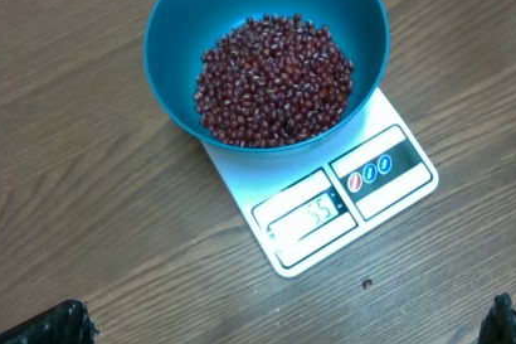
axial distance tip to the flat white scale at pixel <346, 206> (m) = 0.213
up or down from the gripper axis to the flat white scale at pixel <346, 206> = down
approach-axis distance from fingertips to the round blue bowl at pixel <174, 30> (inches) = 9.9
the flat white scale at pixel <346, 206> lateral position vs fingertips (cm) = right by 4.5
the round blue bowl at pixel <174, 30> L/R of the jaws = left
